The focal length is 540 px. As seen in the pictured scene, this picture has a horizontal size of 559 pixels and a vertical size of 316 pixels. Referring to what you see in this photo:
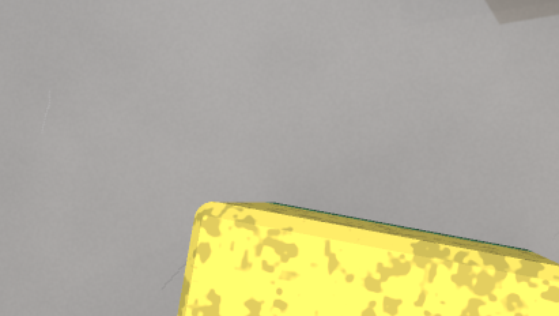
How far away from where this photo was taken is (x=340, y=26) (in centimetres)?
11.1

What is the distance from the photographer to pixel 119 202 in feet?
0.395

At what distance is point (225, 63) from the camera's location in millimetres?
117

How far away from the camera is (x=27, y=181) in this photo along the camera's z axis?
0.126 metres

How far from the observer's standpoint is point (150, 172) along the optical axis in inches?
4.68

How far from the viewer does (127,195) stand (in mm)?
120

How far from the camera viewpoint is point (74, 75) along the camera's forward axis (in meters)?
0.125

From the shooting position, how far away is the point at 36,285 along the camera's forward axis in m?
0.124

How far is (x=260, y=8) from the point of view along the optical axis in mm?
115

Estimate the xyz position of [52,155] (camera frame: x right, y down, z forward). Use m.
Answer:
(-0.045, 0.000, 0.125)

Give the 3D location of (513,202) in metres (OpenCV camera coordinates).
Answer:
(0.045, 0.008, 0.098)
